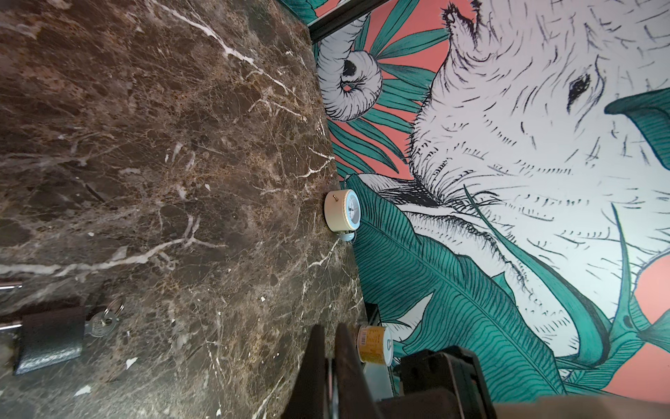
Is the gap between the fingertips and the dark padlock at 49,337 smaller than 340 mm? Answer yes or no. -> yes
How far must the end effector move forward until its tips are level with the key at 101,323? -> around 62 mm
What's the horizontal offset of the key at 101,323 from the tool tip in this view? -> left by 170 mm
